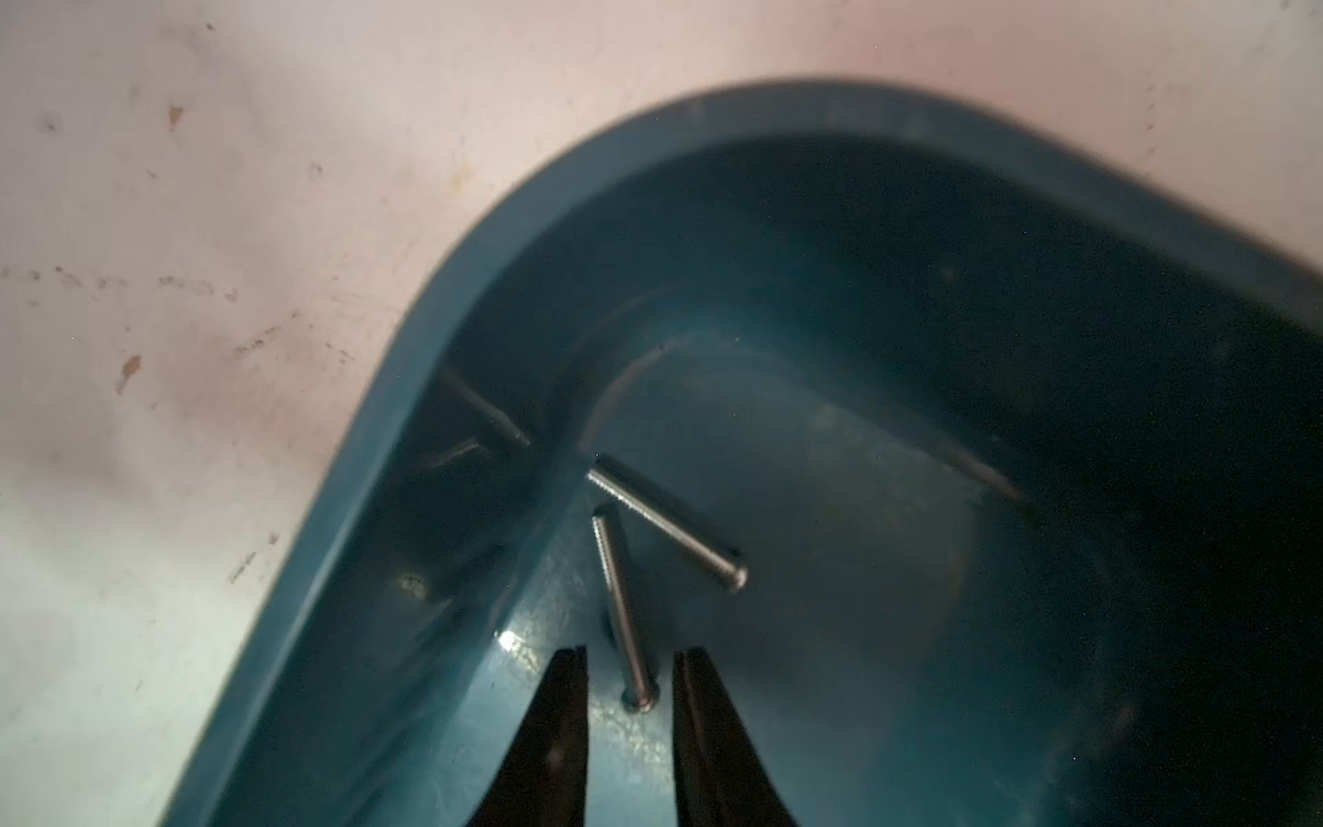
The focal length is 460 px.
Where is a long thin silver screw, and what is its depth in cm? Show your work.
Position in the image: (705, 549)
Endpoints: (593, 464), (744, 584)
Size in pixels = √((744 − 593)² + (584 − 464)²) = 193 px
Actual size ≈ 4.5 cm
Depth = focal length × actual size ÷ size in pixels = 460 × 4.5 ÷ 193 = 10.7 cm
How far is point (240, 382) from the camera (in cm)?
11.6
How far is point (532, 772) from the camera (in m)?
0.06
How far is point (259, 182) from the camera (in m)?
0.12
